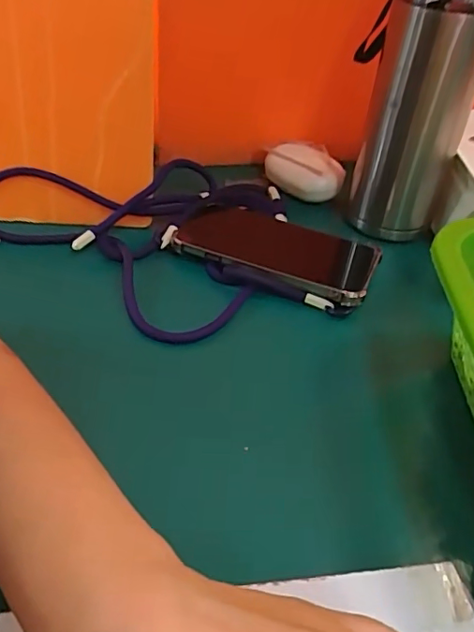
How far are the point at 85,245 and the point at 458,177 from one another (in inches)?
12.74

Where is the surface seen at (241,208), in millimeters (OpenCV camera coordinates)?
(4, -99, 498)

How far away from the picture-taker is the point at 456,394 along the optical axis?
378mm

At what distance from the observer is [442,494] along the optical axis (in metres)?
0.367

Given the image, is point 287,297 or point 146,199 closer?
point 287,297

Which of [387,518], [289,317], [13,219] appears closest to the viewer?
[387,518]

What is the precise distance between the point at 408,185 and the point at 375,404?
0.199m

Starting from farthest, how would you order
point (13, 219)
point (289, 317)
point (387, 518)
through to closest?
1. point (13, 219)
2. point (289, 317)
3. point (387, 518)

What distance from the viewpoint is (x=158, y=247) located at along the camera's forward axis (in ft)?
1.505

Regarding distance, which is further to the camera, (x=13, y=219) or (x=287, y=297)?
(x=13, y=219)

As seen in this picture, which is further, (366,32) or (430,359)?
(366,32)

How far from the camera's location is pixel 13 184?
17.88 inches

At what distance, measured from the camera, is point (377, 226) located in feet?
1.615

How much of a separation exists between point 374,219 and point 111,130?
258 mm

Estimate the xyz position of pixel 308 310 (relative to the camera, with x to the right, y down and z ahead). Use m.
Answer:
(0.055, -0.004, 0.418)

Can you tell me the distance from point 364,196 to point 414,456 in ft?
0.770

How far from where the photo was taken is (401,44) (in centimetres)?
41.8

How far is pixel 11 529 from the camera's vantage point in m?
0.175

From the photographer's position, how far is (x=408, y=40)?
0.411m

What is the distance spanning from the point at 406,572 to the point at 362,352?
18.5 centimetres

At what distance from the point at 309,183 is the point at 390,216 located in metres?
0.085

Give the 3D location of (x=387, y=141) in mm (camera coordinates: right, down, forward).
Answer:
(128, -148, 462)

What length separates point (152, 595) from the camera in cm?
16.3
